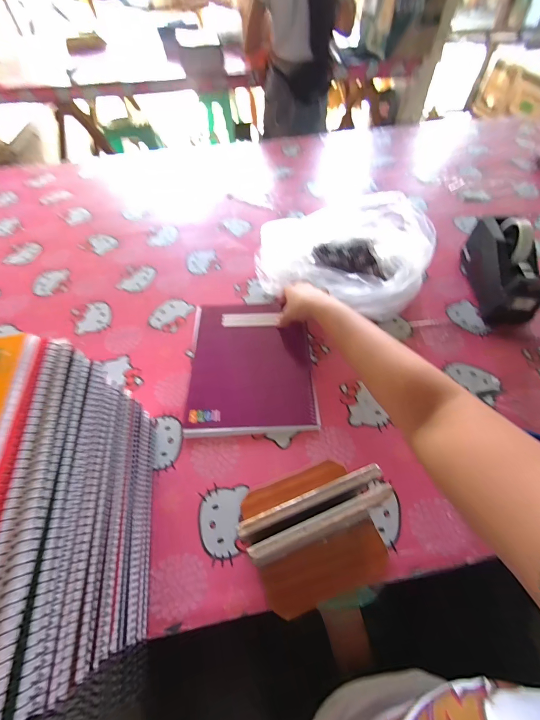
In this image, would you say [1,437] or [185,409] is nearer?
[1,437]

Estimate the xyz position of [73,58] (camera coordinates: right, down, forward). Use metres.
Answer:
(-1.231, -1.891, 1.886)

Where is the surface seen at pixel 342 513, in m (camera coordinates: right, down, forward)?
(0.068, 0.144, 0.286)

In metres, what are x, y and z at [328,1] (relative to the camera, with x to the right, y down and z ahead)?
(0.233, -1.440, 1.211)

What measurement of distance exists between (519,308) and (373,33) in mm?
1961

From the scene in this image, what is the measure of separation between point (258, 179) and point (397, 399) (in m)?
0.847

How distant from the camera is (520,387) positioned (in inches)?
18.83

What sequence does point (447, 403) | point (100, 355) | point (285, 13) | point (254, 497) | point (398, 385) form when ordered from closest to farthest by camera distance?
point (447, 403)
point (398, 385)
point (254, 497)
point (100, 355)
point (285, 13)

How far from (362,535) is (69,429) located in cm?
33.6

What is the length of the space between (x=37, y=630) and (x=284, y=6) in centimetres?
189.4

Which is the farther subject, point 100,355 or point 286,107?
point 286,107

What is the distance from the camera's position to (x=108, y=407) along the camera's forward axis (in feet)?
1.066

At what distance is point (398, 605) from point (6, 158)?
282.6cm

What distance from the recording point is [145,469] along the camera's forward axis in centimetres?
39.1

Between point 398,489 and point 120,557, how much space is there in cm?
33.3

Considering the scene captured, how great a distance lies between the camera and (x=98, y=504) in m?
0.279

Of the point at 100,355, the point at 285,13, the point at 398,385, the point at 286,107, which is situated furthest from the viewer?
the point at 286,107

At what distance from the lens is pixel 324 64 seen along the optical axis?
4.451ft

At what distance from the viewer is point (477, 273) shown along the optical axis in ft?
1.889

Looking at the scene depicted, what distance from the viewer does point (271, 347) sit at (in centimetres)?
52.5

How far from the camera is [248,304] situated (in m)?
0.600

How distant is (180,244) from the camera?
2.315 feet
